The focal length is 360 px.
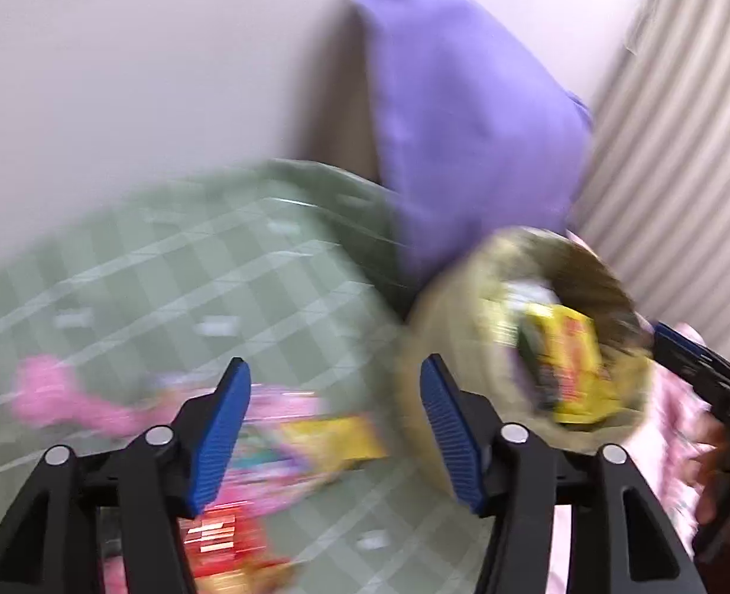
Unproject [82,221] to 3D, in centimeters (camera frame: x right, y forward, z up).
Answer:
(-20.0, 19.8, 5.2)

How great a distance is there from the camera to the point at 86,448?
6.74 inches

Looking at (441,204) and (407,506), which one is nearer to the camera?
(407,506)

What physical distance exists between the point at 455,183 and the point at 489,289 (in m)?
0.115

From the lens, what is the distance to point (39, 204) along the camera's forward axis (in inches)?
6.46

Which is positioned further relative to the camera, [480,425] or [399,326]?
[399,326]

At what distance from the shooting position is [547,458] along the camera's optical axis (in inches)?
2.69

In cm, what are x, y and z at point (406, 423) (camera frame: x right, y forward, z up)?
(3.6, 28.9, -10.5)

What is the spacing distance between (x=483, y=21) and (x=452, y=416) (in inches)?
14.34

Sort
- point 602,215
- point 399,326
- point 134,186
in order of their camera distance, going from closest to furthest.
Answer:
point 134,186 < point 399,326 < point 602,215

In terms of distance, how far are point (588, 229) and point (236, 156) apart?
206.9 centimetres

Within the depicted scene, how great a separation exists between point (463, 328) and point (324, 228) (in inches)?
6.42

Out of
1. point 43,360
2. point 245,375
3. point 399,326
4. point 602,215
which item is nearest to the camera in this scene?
point 245,375

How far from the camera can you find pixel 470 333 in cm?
24.8

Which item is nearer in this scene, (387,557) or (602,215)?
(387,557)

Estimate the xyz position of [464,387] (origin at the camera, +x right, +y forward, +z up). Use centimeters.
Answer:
(6.8, 23.6, -6.2)

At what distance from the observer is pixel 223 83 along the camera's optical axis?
0.701 ft

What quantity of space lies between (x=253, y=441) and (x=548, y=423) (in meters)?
0.197

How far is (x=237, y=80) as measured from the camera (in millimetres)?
221

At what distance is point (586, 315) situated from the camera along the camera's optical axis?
34.4 centimetres

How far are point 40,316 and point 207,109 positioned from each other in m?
0.193

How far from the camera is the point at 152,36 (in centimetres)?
14.8

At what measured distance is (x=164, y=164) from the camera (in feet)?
0.745
